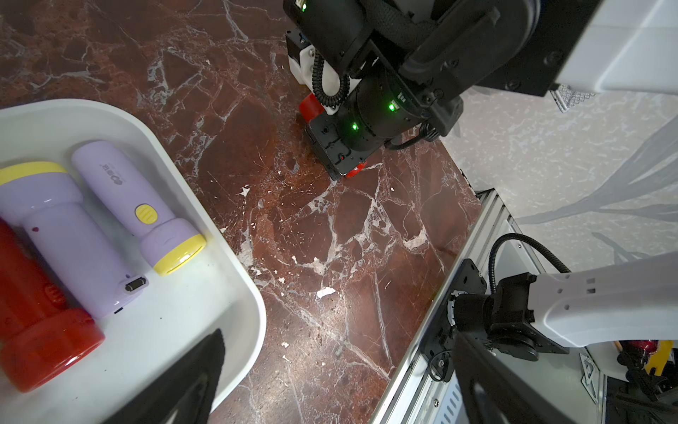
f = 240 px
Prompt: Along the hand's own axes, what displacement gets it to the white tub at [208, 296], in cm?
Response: It's 13.4 cm left, 9.8 cm down and 12.1 cm forward in the gripper's frame.

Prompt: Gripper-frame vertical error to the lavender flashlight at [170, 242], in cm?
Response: It's 2.8 cm down.

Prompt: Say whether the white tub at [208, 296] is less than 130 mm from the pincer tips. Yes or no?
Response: No.

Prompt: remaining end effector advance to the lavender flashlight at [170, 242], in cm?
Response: 11.1 cm.

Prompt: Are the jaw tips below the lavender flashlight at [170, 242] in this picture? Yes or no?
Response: Yes.

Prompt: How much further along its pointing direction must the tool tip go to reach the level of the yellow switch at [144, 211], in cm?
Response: Approximately 12.1 cm.

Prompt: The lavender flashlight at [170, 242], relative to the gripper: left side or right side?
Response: Left, judging by the image.

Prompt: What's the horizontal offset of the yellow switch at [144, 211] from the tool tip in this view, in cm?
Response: Around 16.7 cm left.

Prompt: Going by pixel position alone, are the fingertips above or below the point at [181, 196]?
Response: In the photo, the fingertips are below the point at [181, 196].

